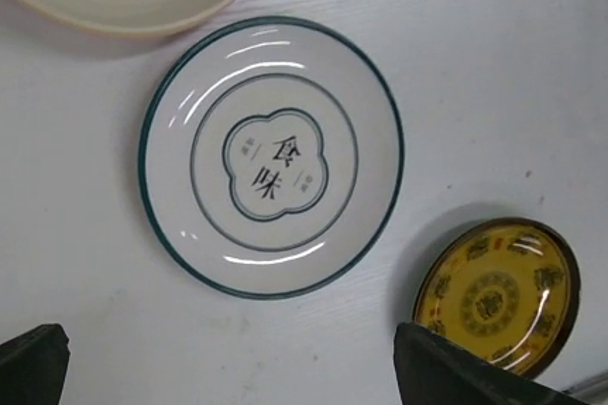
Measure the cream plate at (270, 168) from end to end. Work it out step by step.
Actual size ≈ 17.9 cm
Edge pixels: (270, 17), (270, 297)
Size in pixels = 297 − 17 = 280 px
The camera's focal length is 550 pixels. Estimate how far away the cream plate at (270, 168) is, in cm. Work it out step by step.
Distance from the camera = focal length × actual size ÷ size in pixels = 550 × 17.9 ÷ 280 = 35.2 cm
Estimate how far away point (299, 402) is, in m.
0.43
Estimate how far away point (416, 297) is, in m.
0.43
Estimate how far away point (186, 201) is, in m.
0.36
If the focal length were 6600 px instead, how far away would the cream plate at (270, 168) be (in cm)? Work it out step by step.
Distance from the camera = focal length × actual size ÷ size in pixels = 6600 × 17.9 ÷ 280 = 421.9 cm
